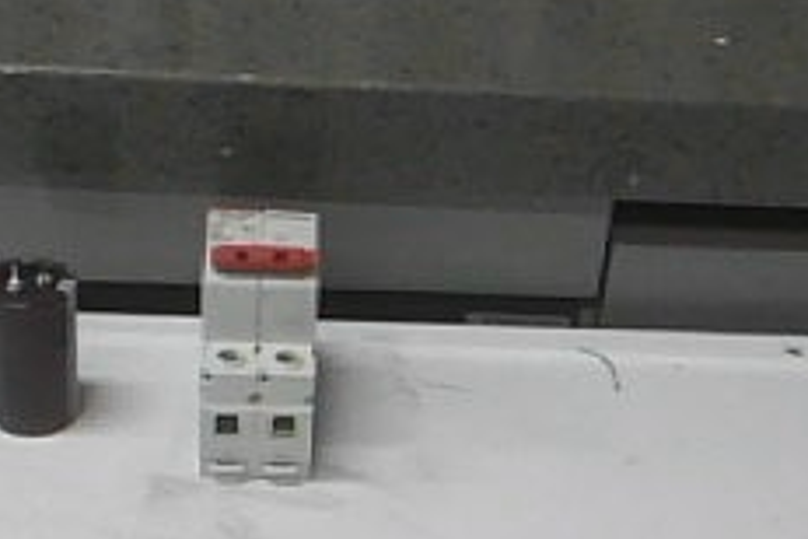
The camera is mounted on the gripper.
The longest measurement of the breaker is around 83 mm.
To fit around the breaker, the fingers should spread 33 mm.
